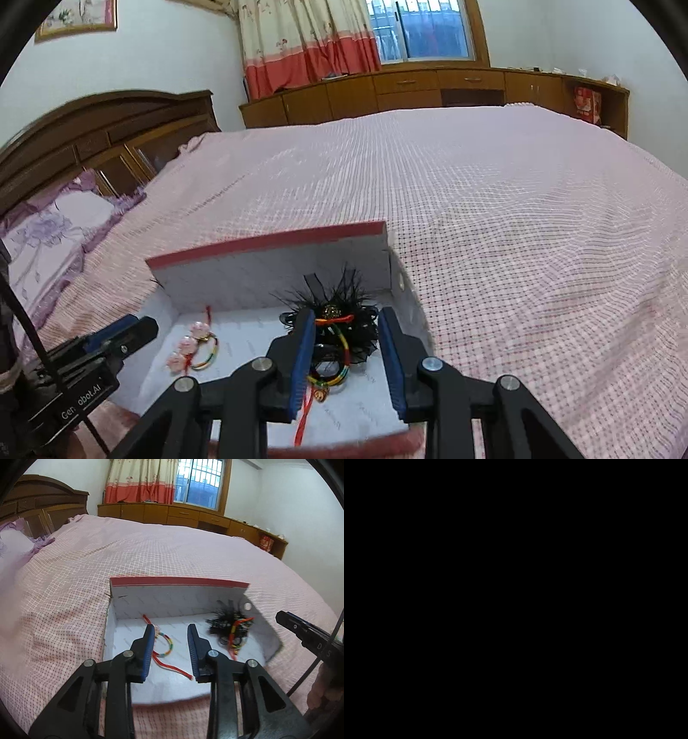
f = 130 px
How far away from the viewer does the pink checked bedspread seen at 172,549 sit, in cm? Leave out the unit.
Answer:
54.2
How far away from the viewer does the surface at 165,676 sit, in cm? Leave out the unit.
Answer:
15.6
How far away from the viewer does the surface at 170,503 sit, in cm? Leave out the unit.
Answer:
177.9
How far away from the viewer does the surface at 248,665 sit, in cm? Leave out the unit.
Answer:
6.1
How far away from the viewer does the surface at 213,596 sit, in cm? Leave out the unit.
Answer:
24.3
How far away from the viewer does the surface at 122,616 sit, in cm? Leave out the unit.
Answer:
22.7
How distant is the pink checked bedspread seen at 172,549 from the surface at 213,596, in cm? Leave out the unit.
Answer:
36.9
